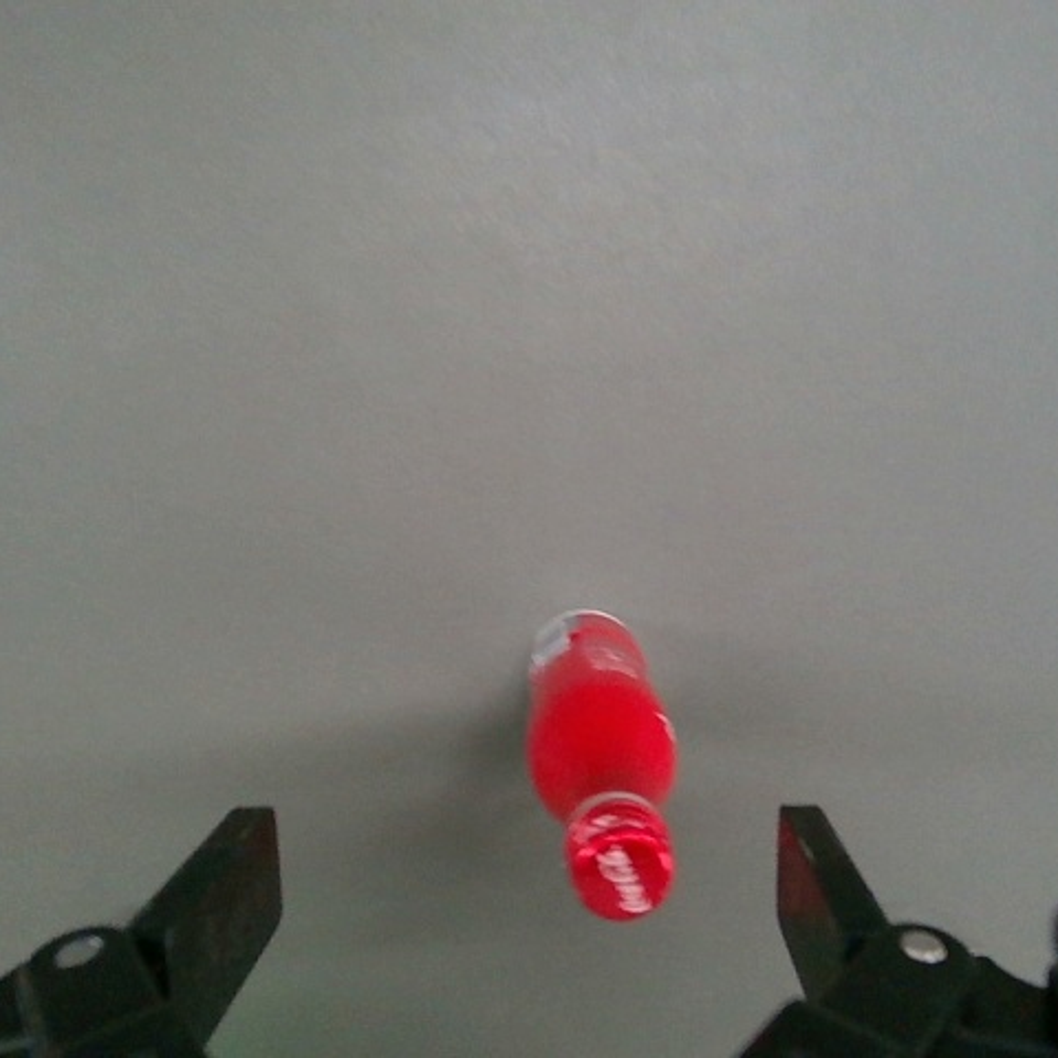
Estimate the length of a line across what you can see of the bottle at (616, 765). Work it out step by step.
True size ≈ 4.8 cm
Endpoints: (530, 765), (675, 765)
Apparent size = 675 - 530 = 145 px
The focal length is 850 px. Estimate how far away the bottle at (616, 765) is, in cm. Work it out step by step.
Depth = focal length · true size / apparent size = 850 · 4.8 / 145 = 28.1 cm
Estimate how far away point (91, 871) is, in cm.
39.9
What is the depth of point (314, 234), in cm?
36.6
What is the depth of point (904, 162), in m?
0.378
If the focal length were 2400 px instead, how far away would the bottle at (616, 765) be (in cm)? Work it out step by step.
Depth = focal length · true size / apparent size = 2400 · 4.8 / 145 = 79.4 cm
